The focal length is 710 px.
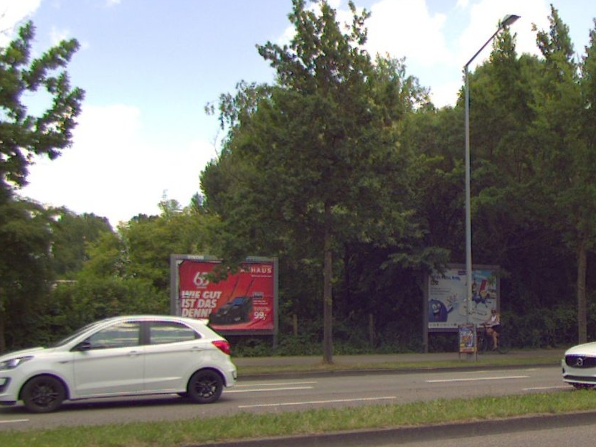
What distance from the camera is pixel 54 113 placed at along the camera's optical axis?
1868 cm

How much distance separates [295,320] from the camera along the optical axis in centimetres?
2885

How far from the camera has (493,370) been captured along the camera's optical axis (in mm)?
17114

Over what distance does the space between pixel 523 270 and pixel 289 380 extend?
2179 centimetres

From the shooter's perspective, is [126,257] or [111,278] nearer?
[111,278]

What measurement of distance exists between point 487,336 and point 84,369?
1799cm

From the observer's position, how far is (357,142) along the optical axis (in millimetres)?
19738

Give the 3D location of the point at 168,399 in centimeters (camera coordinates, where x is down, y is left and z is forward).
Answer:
(280, 210, 1203)

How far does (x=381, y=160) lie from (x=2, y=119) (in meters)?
9.45

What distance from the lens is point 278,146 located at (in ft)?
65.1

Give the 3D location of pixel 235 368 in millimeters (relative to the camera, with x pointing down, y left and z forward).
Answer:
(2479, 1076, 12750)

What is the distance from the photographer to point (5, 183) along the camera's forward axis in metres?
18.1

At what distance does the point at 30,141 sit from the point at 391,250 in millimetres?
13255

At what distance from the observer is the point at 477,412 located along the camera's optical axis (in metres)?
7.79

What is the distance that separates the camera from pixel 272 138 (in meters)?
22.4

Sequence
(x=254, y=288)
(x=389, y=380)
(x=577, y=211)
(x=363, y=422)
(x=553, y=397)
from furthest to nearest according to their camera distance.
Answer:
(x=254, y=288), (x=577, y=211), (x=389, y=380), (x=553, y=397), (x=363, y=422)

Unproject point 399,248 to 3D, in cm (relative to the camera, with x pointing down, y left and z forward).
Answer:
(86, -380, 2615)

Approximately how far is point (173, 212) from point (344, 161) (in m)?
15.5

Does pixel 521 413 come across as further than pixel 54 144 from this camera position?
No

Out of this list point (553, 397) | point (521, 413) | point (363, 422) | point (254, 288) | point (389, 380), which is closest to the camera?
point (363, 422)

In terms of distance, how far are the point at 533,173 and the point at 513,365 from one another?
10.1 m

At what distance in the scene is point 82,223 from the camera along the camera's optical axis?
24.8 meters
